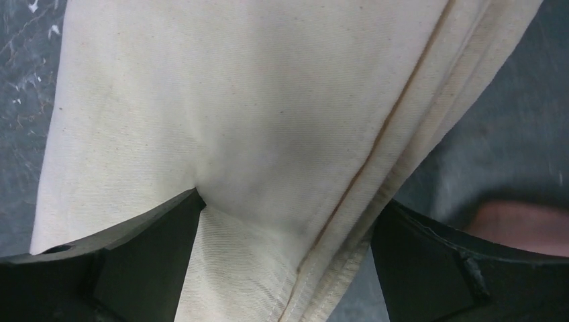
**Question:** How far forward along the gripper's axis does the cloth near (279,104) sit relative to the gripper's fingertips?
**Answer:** 2.0 centimeters

